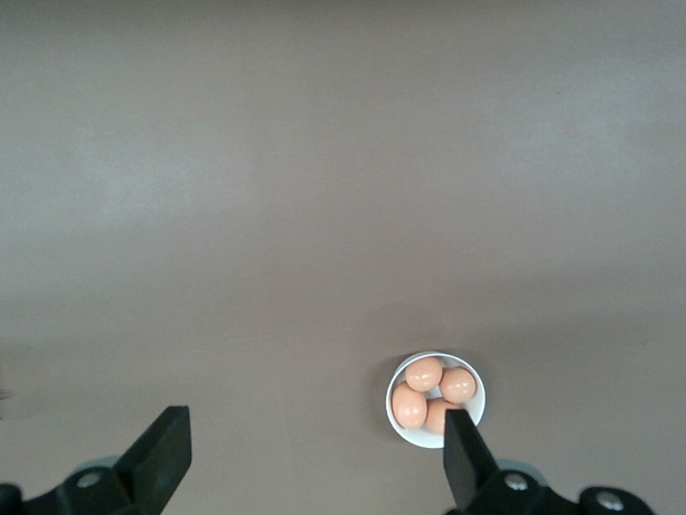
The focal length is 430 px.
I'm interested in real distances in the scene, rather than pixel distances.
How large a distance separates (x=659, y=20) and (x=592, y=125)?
14.3 cm

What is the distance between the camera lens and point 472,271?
1.772 ft

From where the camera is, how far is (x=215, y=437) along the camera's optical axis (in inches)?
22.18

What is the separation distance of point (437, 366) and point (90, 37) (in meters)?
0.564

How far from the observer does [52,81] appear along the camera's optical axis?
0.518 m

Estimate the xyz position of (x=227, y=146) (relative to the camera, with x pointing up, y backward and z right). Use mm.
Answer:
(135, -525, -139)

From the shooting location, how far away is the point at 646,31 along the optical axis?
511 millimetres

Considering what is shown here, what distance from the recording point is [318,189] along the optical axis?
53.0cm

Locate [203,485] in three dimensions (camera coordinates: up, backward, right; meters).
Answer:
(-0.302, -0.570, -0.185)

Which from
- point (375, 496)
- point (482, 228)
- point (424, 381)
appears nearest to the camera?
point (424, 381)

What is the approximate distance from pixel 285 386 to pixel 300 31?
1.429 feet

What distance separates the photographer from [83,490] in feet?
0.332

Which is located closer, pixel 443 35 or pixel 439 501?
pixel 443 35

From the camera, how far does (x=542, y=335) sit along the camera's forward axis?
54.8 cm

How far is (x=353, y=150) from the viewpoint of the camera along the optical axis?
1.723 feet

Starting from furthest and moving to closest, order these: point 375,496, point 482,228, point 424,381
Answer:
point 375,496
point 482,228
point 424,381

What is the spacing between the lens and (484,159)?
0.526 m

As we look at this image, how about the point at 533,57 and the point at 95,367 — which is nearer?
the point at 533,57

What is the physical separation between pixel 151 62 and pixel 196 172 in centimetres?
13.9

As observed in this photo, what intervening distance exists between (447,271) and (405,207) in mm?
95

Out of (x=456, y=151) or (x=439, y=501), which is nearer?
(x=456, y=151)

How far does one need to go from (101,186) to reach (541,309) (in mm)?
569

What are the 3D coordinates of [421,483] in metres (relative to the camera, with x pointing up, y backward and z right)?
(-0.300, -0.570, 0.104)
